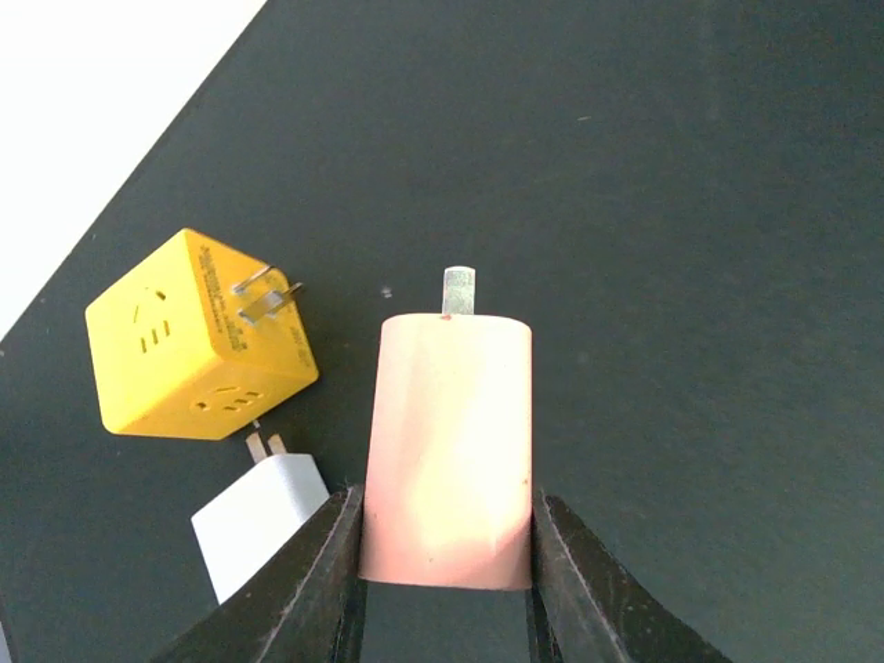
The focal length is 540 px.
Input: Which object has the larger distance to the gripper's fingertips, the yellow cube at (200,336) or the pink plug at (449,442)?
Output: The yellow cube
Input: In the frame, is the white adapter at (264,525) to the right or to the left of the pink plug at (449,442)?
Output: Left
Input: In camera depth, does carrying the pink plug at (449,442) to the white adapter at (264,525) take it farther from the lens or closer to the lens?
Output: Farther
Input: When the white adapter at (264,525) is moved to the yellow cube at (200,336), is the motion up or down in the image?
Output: Up
